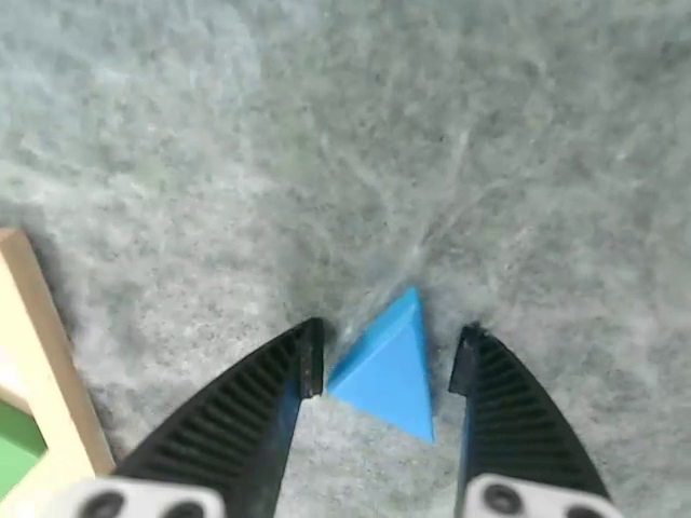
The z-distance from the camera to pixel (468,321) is 12 centimeters.
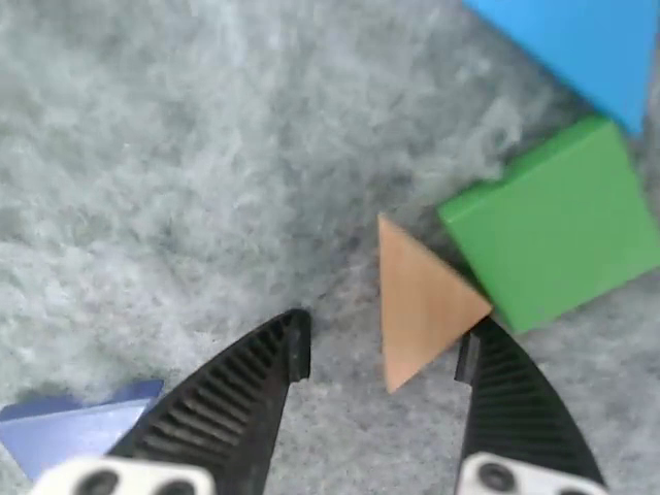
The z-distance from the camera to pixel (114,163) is 11 centimeters.
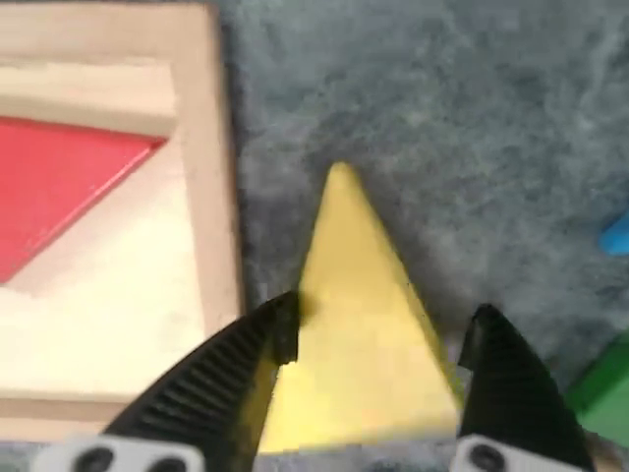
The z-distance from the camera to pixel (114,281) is 12 centimeters.
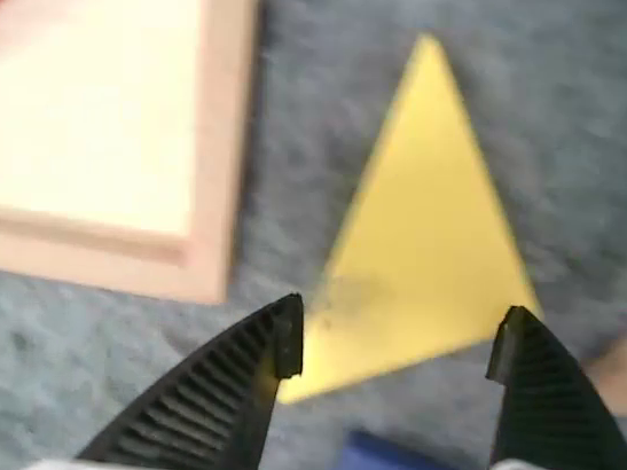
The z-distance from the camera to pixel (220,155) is 12 centimeters.
